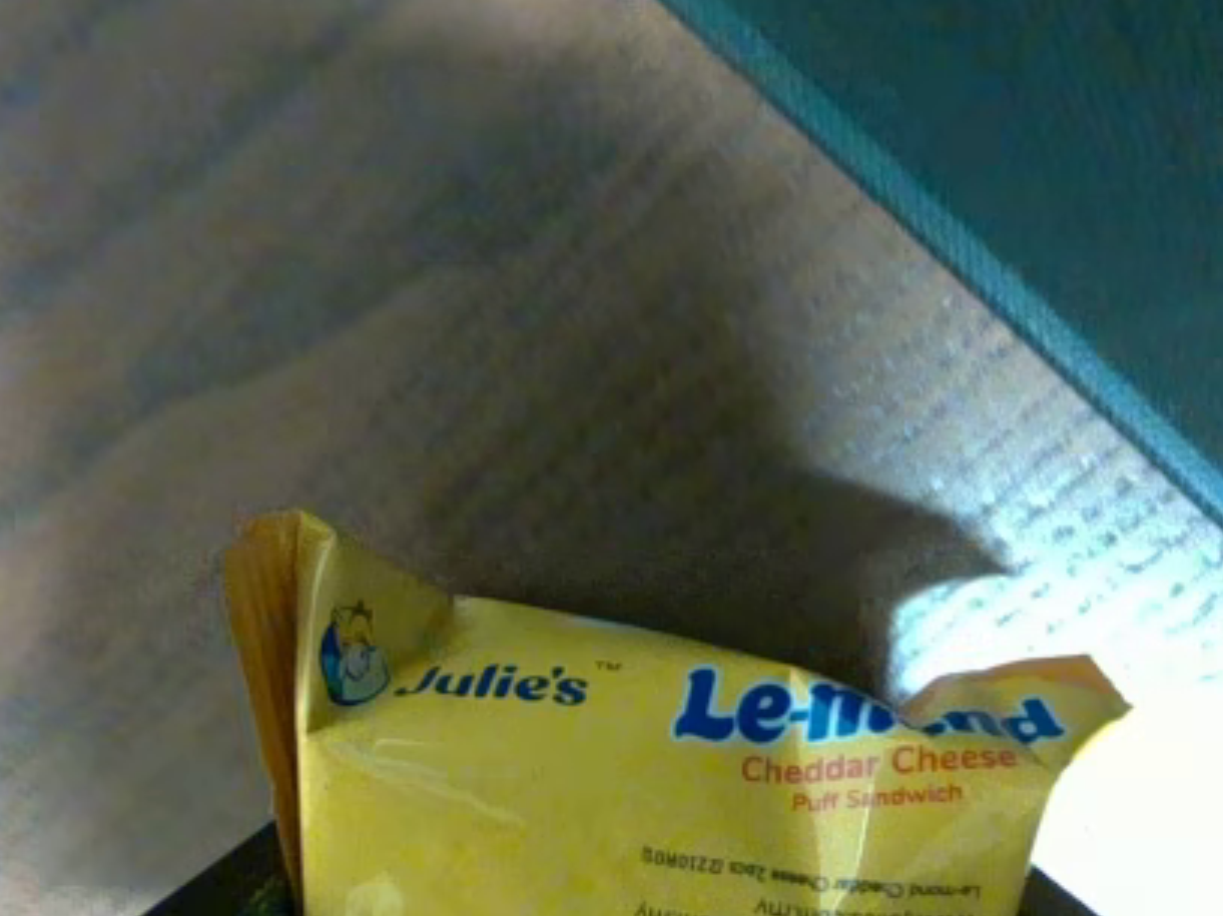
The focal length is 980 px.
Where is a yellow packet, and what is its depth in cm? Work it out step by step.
Position in the image: (638, 848)
Edges: (272, 775), (1014, 912)
Size in pixels = sqrt((1014 - 272)^2 + (912 - 775)^2) = 755 px
Physical size: about 5.6 cm
Depth = focal length * physical size / size in pixels = 980 * 5.6 / 755 = 7.3 cm
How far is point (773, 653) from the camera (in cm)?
9.6
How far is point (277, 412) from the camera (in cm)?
9.4
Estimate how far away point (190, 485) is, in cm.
9.5
